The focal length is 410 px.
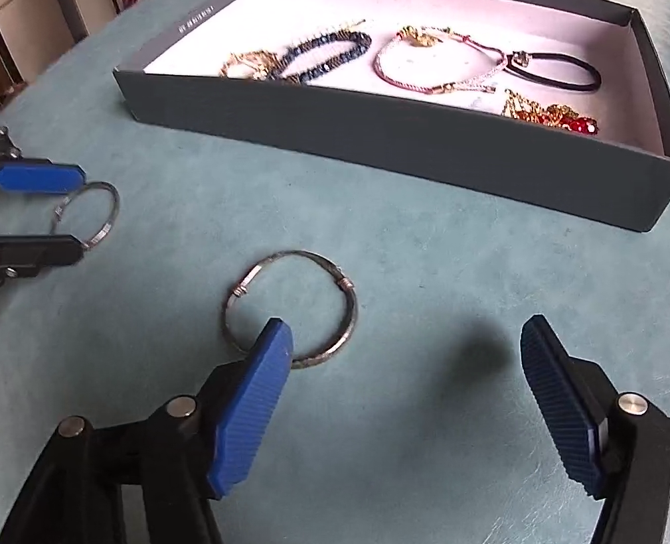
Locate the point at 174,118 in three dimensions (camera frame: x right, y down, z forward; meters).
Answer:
(-0.095, -0.084, 0.210)

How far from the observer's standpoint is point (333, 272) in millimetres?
150

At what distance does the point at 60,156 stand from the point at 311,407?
249 millimetres

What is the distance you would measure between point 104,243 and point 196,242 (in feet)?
0.185

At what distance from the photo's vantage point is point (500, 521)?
0.096 m

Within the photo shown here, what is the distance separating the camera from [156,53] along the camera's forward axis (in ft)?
0.733

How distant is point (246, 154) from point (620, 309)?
181 millimetres

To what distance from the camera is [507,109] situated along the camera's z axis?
162 millimetres

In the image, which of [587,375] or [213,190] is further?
[213,190]

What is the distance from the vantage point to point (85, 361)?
0.146m

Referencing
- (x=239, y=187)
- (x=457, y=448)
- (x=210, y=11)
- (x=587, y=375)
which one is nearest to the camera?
(x=587, y=375)

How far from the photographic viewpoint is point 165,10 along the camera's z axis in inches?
14.76

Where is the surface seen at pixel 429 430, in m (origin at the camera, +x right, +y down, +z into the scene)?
(0.027, 0.049, 0.115)

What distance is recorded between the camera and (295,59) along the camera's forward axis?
23.8cm

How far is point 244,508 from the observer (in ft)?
0.362

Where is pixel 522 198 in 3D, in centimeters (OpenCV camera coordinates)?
(7.6, -2.9, 15.1)

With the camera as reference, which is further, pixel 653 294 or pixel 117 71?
pixel 117 71

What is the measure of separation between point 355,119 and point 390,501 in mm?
137

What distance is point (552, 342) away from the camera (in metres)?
0.093

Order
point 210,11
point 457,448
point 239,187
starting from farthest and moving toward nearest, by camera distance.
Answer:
point 210,11
point 239,187
point 457,448

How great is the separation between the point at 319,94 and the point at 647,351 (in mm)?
157

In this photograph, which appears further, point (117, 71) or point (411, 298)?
point (117, 71)

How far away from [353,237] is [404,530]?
0.350 ft
